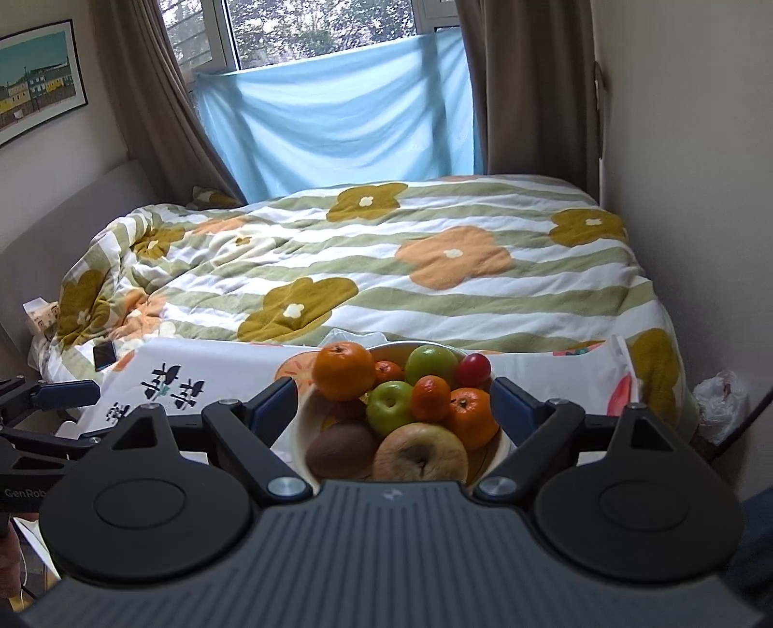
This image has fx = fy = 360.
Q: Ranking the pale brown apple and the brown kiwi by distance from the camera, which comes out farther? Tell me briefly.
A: Looks like the brown kiwi.
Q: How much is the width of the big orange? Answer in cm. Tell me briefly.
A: Around 6.0 centimetres across.
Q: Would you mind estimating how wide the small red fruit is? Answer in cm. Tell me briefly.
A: Something like 3.2 centimetres.
